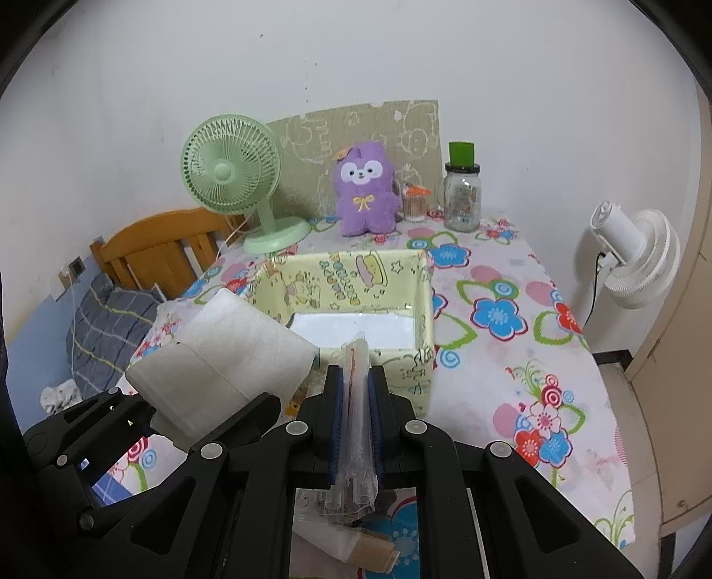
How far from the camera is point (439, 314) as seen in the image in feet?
1.166

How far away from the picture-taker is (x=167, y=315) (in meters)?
0.461

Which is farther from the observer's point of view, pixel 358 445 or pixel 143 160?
pixel 143 160

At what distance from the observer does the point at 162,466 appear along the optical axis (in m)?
0.220

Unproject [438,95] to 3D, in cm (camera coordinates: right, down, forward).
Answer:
(19.3, -47.7, 46.7)

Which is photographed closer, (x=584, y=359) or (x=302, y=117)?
(x=584, y=359)

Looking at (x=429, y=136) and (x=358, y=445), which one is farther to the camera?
(x=429, y=136)

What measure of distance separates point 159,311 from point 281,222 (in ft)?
1.567

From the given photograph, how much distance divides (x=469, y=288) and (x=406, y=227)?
25.1cm

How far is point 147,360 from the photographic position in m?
0.096

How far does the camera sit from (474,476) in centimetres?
6.2

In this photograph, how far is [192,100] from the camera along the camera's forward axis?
0.508 meters

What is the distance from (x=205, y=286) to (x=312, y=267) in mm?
331

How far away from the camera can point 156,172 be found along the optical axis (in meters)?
0.658

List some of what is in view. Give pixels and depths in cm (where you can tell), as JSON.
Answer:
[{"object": "cotton-swab pot", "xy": [413, 205], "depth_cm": 57.4}, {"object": "green desk fan", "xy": [232, 174], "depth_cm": 43.6}, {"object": "flowered tablecloth", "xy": [494, 311], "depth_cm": 33.9}, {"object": "thin clear plastic packet", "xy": [356, 409]}, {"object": "wooden headboard", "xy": [160, 249], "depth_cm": 82.5}, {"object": "white fan", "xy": [631, 263]}]

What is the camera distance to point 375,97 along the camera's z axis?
0.496 meters

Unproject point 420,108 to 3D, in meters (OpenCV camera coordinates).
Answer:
(0.152, -0.450, 0.497)

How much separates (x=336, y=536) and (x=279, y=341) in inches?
6.31
